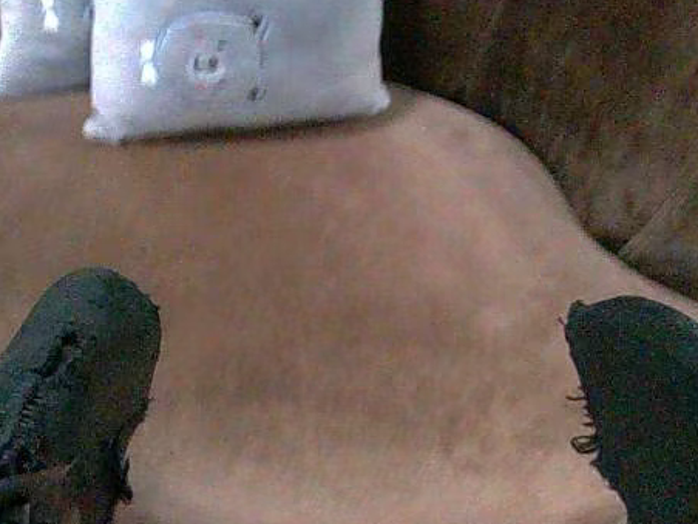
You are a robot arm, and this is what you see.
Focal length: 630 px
### How much farther from the camera is the point at x=694, y=53 than the point at x=683, y=441, in centimeters? Digits only.
33.2

### Need to know if the point at x=59, y=362 is further from the camera than the point at x=669, y=142. Write 1 for yes and 0 for no.
0

### What's the camera depth reading for the point at x=343, y=297, in centimeters? Digits only.
39.0

### Guess how far the point at x=91, y=178 is from the lens. Give it in centimeters. Digits only.
45.5

### How far into the scene is the point at x=538, y=370, counting from the camera, in centimeters? Digits only.
37.8

